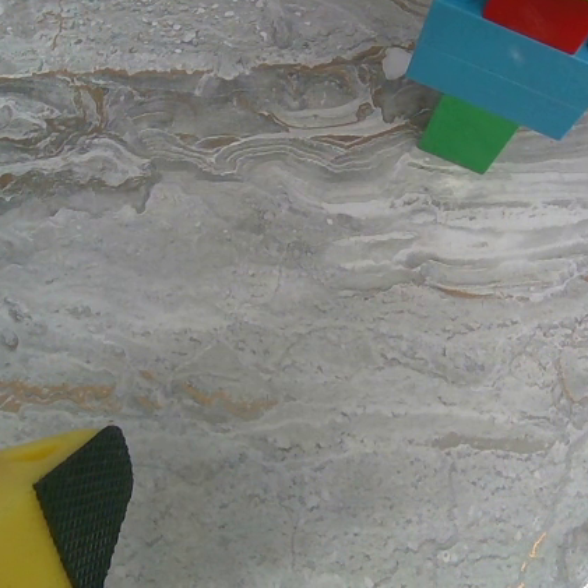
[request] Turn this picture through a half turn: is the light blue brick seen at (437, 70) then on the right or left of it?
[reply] Left
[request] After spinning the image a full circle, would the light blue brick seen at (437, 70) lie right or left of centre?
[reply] Right
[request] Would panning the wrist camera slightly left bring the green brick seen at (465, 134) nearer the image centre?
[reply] No
